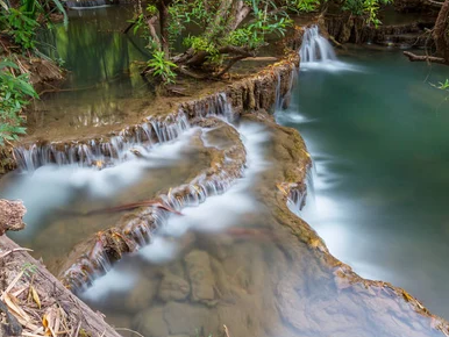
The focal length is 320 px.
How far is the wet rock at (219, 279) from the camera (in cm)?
266.2
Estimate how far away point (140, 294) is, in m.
2.56
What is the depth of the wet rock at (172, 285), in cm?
260.2
